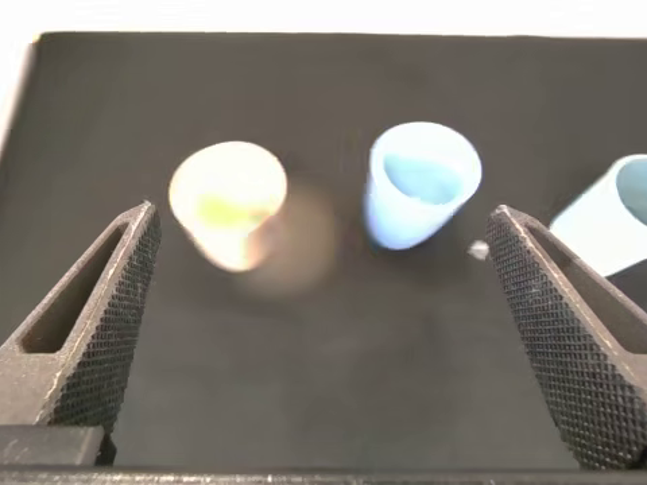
Which object, the surface at x=18, y=57 or the surface at x=4, y=231, has more distance to the camera? the surface at x=18, y=57
Work out whether the surface at x=547, y=201 or the surface at x=613, y=247 is the more distant one. the surface at x=547, y=201
Estimate depth: the surface at x=181, y=150. roughly 45.1 cm
Range to the surface at x=186, y=275? roughly 39.3 cm
I'd like the distance from the camera to the surface at x=422, y=268. roughly 41.2 cm
If you stretched a string from the surface at x=181, y=150 straight to the surface at x=186, y=275, how long would it be? roughly 14.4 cm
Roughly how far is the surface at x=422, y=268 from the surface at x=613, y=247 in the actual scene? roughly 14.6 cm
Find the distance between the surface at x=4, y=231 and the surface at x=18, y=57. roughly 23.2 cm
